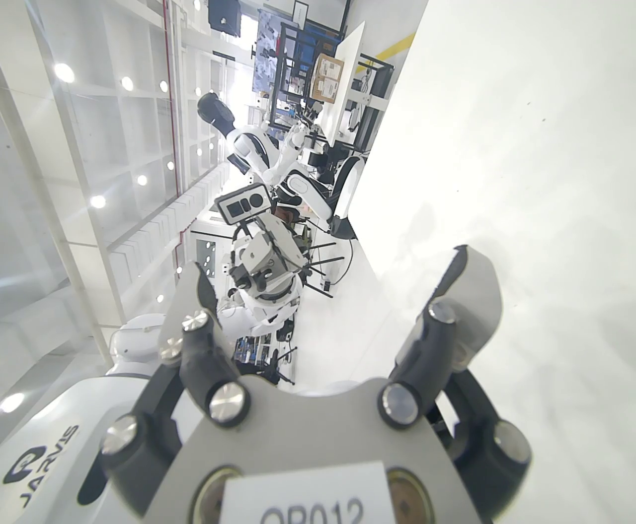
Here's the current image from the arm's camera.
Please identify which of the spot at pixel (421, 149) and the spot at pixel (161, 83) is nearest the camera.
The spot at pixel (421, 149).
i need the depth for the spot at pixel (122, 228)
453.2 centimeters.
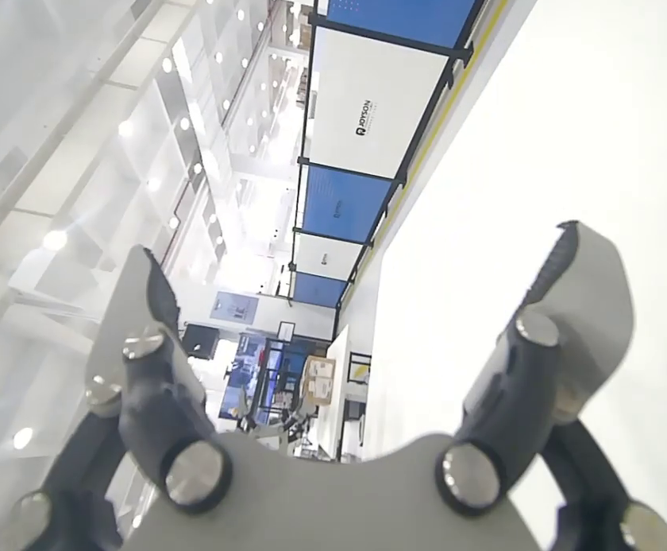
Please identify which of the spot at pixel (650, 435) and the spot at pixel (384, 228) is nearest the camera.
The spot at pixel (650, 435).
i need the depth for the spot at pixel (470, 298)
42.7 centimeters.
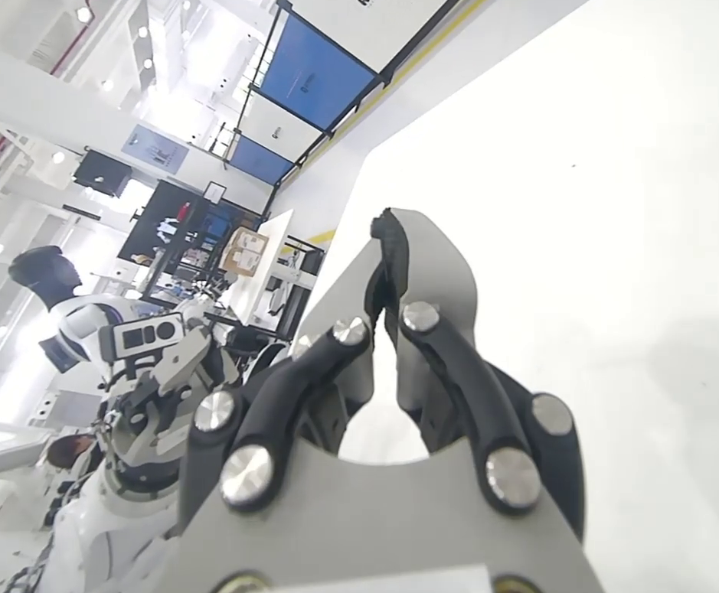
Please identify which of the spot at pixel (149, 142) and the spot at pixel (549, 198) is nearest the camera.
The spot at pixel (549, 198).
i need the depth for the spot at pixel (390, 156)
64.9 centimeters.
